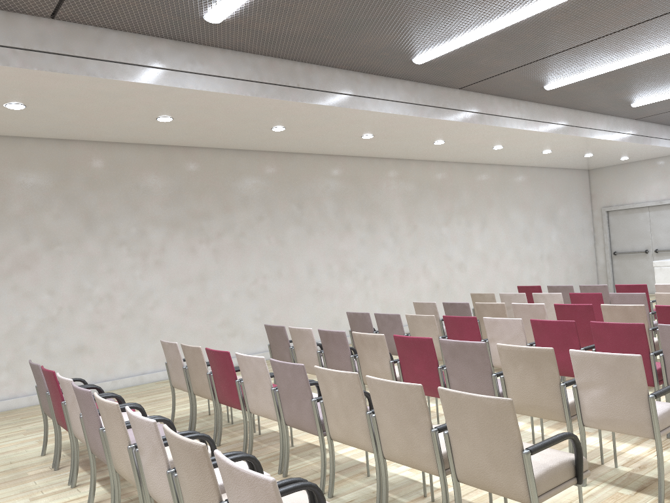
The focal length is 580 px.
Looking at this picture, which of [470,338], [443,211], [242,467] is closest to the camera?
[242,467]

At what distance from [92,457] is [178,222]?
5285mm

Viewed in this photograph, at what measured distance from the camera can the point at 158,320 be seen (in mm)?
8606

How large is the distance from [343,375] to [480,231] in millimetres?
10292

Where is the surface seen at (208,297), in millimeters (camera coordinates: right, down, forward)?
(-1989, 706, 9118)

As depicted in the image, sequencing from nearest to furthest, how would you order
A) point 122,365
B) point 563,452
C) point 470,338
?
point 563,452
point 470,338
point 122,365

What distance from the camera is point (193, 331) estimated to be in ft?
29.3

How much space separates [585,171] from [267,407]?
1428 cm

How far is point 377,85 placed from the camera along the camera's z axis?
780 centimetres

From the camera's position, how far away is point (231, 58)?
21.3ft

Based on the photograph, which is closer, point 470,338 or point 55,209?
point 470,338

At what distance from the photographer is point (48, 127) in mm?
7248

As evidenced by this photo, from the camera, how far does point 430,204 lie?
40.4 ft

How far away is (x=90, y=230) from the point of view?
26.6 feet

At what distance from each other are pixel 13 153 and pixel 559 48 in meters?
7.15

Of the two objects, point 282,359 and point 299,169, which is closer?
point 282,359

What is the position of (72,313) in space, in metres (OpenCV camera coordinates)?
(-3.58, 0.83, 7.90)

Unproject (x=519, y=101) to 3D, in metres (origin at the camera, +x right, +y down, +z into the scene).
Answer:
(3.11, -2.52, 9.75)

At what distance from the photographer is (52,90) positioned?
5.87m

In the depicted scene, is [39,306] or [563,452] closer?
[563,452]

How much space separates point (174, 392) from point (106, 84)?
322 centimetres

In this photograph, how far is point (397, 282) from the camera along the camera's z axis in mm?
11581

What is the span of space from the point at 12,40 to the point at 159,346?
475cm
